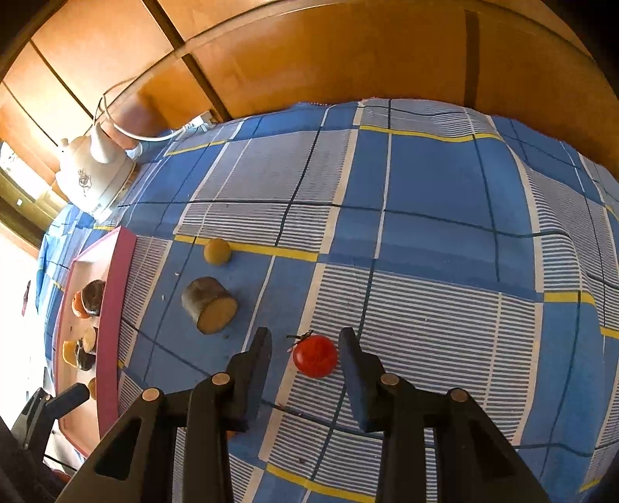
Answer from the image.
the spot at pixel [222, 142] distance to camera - 29 cm
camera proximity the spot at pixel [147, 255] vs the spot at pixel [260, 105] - the spot at pixel [147, 255]
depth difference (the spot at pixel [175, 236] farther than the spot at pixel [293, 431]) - 11 cm
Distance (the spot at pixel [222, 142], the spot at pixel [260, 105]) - 10 cm
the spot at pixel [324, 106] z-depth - 26 cm
